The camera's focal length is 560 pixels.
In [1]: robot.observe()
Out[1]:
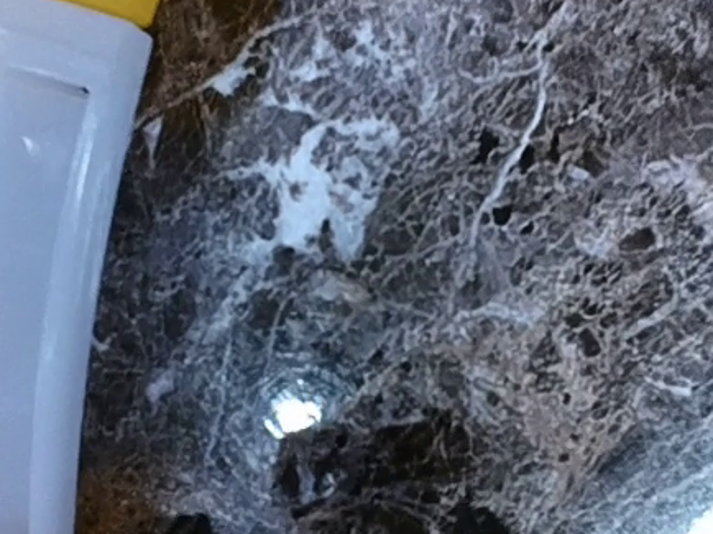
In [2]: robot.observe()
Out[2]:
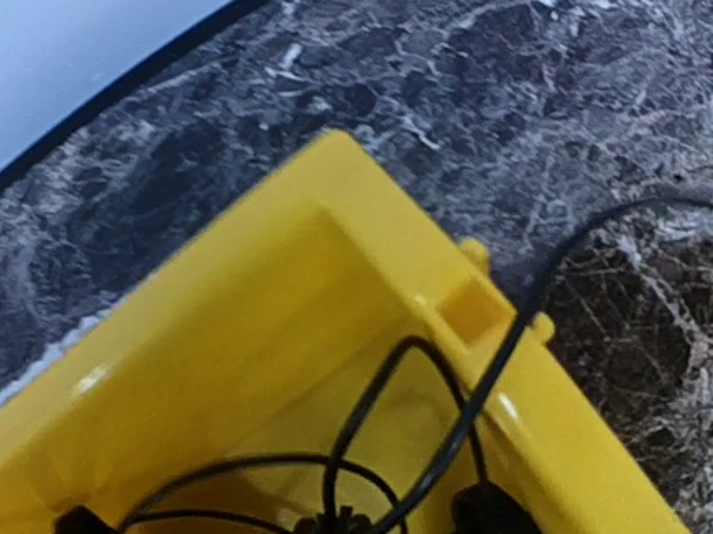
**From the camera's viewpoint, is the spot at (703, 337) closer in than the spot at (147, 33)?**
Yes

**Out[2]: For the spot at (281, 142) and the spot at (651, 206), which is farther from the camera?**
Looks like the spot at (281, 142).

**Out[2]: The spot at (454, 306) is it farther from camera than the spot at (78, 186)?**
No

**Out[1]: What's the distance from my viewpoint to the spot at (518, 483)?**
10.8 cm.

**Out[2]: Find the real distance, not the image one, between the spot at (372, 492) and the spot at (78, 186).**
Straight line: 15.3 cm.

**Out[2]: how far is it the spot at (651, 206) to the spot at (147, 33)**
roughly 21.0 cm

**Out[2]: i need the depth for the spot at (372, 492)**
The depth is 13.5 cm.

